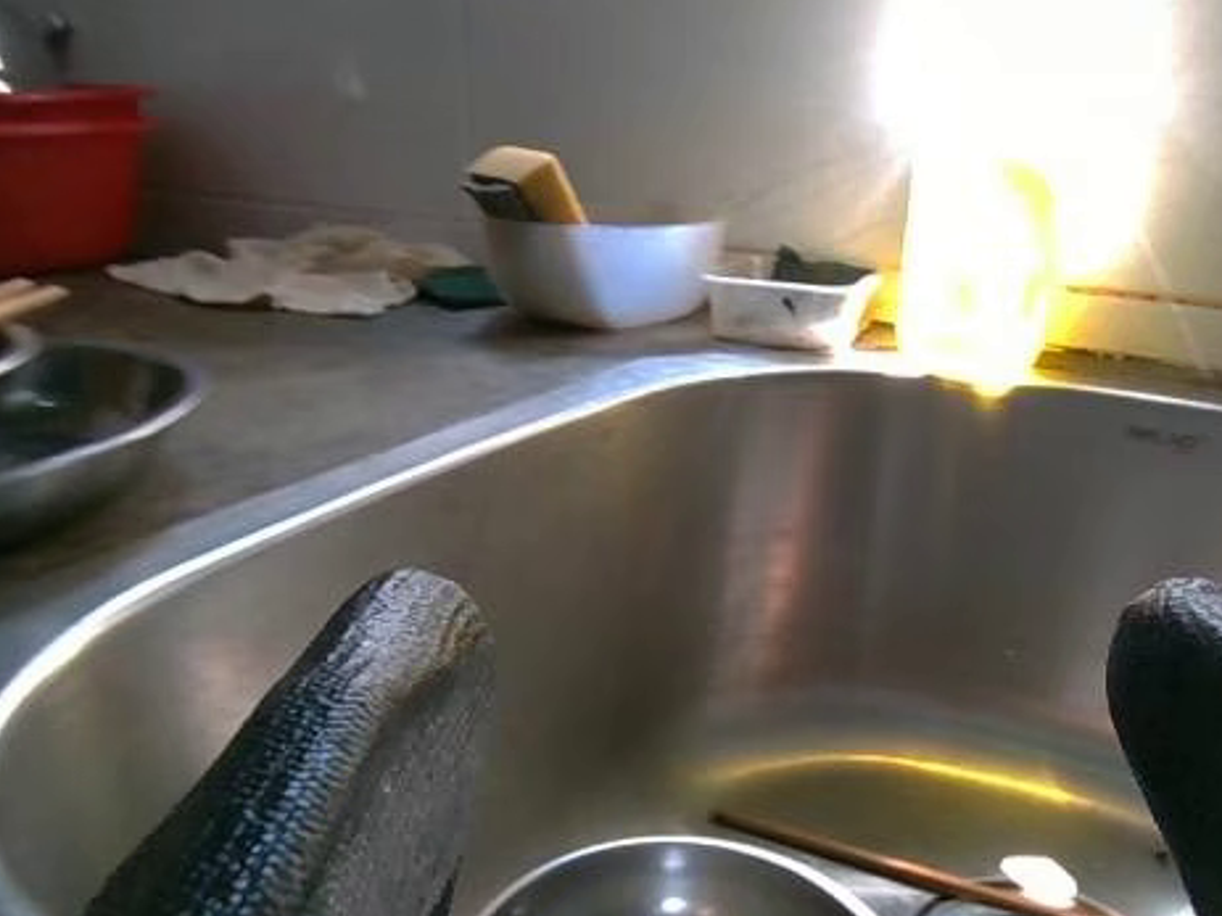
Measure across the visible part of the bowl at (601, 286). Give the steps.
Actual size ≈ 5.2 cm
Opposite edges: (600, 328), (603, 225)
Apparent size = √((603 − 600)² + (328 − 225)²) = 103 px
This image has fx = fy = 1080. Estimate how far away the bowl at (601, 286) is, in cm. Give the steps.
Depth = focal length × actual size ÷ apparent size = 1080 × 5.2 ÷ 103 = 54.5 cm
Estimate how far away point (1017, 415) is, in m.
0.503
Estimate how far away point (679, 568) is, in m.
0.484
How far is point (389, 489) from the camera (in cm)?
34.0
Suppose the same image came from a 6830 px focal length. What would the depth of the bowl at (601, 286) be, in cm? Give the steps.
Depth = focal length × actual size ÷ apparent size = 6830 × 5.2 ÷ 103 = 344.8 cm
